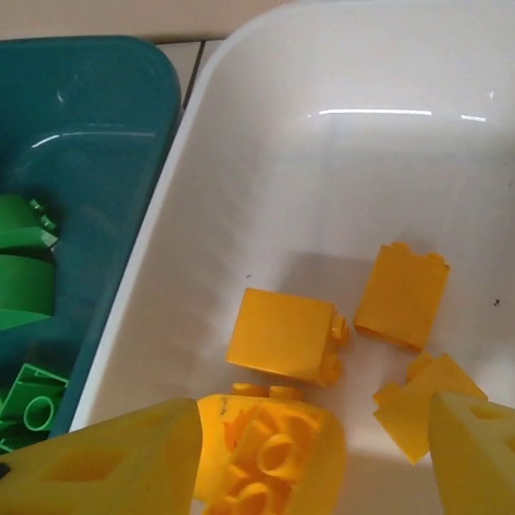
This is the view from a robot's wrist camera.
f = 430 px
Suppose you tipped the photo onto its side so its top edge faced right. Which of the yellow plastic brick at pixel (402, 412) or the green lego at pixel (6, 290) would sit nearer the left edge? the yellow plastic brick
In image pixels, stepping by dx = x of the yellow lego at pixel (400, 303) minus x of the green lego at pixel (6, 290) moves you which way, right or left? right
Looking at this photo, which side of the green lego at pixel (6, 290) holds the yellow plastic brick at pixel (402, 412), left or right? right
